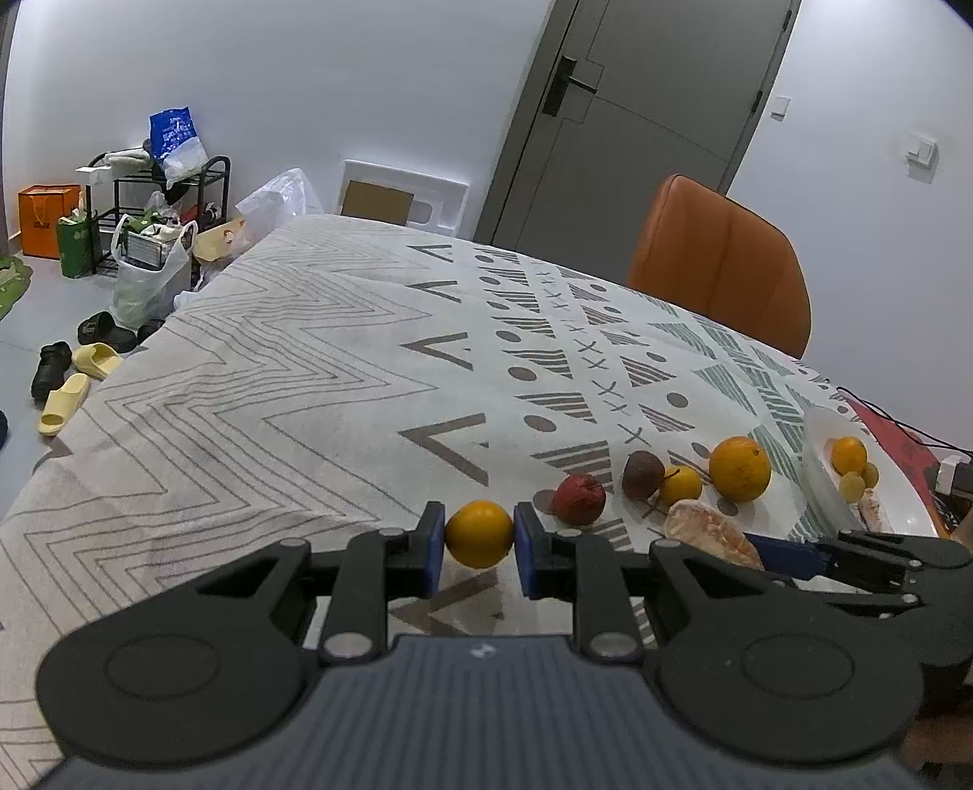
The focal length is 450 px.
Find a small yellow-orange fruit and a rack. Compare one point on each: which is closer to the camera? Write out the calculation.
Small yellow-orange fruit: pixel (480, 533), depth ~ 13.2 cm
Rack: pixel (225, 178), depth ~ 134.2 cm
Comparison: 13.2 < 134.2
Answer: small yellow-orange fruit
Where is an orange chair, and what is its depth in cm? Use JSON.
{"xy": [723, 261], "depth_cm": 73.7}
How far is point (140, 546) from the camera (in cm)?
12.4
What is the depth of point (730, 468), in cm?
24.2
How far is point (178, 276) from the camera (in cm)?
120.6
